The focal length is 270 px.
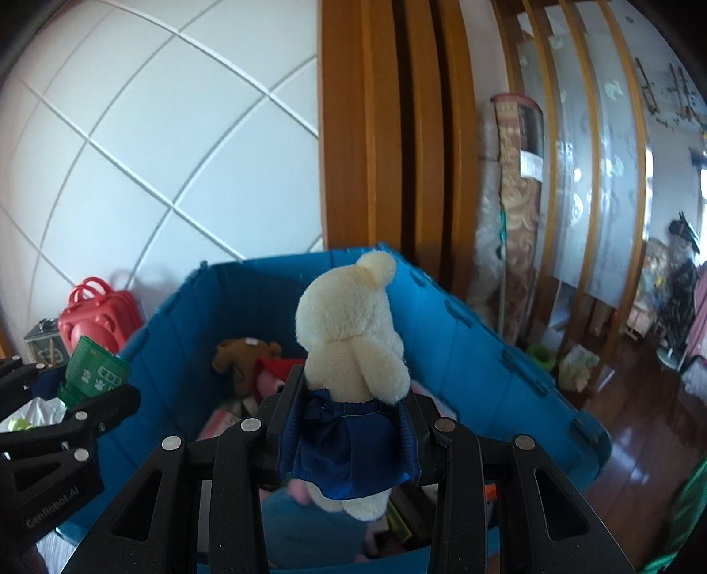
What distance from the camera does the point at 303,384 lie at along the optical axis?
101 millimetres

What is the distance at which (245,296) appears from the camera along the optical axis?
1.889 ft

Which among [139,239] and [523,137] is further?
[523,137]

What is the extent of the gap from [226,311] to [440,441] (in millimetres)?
585

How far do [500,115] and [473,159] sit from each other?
0.281 meters

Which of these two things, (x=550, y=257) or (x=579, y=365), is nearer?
(x=579, y=365)

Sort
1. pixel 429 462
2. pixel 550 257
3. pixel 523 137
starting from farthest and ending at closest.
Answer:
pixel 550 257
pixel 523 137
pixel 429 462

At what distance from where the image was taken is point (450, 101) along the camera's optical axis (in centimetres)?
62.6

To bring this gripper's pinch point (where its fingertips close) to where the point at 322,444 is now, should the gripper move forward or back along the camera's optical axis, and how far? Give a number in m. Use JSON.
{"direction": "back", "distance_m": 0.042}

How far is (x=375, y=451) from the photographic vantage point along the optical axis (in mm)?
83

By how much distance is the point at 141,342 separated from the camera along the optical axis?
248 mm

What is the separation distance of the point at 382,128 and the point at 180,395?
0.715 metres

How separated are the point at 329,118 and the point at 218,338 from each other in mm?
589

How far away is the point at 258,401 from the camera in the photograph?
1.351 feet

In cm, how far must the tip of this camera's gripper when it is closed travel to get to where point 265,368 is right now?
30.7

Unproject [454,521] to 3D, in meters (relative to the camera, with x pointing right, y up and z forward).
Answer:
(0.021, -0.044, 0.039)

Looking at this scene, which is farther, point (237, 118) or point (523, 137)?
point (523, 137)

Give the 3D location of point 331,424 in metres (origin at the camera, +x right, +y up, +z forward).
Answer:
(-0.006, -0.043, 0.089)

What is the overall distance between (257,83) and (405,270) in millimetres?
684

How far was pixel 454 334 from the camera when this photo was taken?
0.303 meters

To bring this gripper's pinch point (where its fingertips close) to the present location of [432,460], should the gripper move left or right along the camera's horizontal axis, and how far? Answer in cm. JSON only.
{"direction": "right", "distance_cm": 2.2}

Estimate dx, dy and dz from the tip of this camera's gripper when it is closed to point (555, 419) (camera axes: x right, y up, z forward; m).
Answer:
(0.157, -0.053, 0.019)

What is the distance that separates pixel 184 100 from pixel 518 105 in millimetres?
1093

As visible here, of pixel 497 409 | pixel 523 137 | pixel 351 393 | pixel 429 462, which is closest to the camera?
pixel 429 462

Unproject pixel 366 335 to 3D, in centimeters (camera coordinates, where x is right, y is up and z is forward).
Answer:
(0.7, -1.4, 10.9)

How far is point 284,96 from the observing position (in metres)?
0.603

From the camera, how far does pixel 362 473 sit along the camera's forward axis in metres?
0.080
